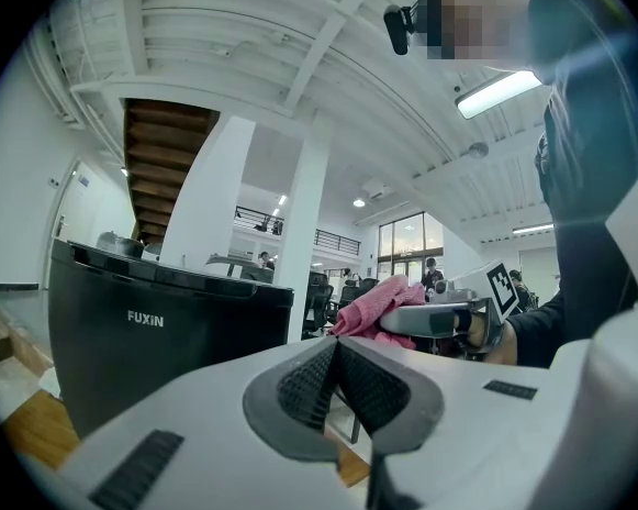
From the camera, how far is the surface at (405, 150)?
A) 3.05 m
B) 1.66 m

B

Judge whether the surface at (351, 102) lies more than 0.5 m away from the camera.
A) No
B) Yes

B

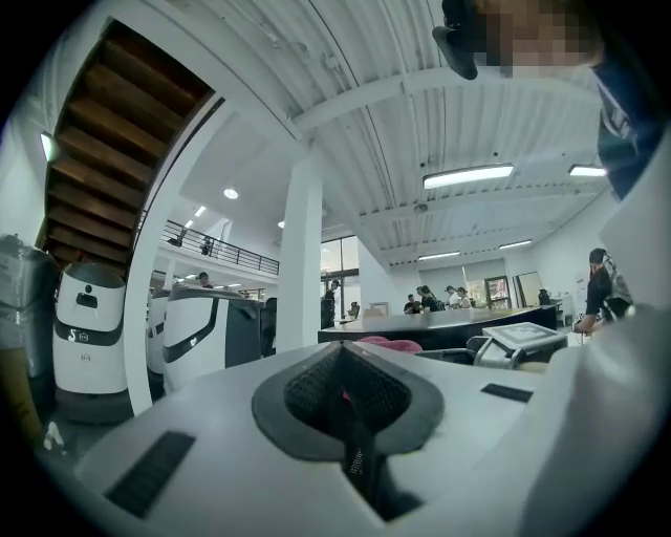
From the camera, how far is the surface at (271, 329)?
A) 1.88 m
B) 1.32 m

A

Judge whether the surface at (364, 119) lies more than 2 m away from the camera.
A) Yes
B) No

B

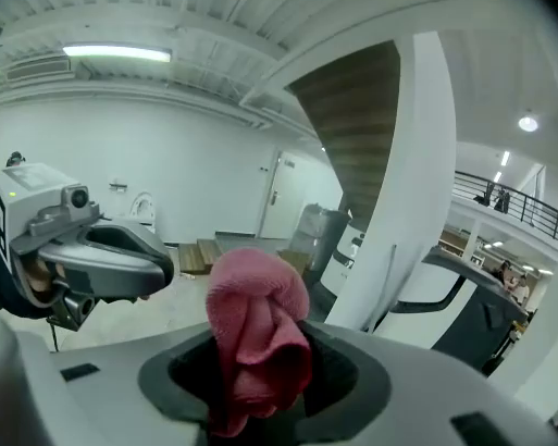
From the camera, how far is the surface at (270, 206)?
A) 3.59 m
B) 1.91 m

A

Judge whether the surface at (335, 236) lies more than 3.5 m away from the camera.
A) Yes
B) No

B

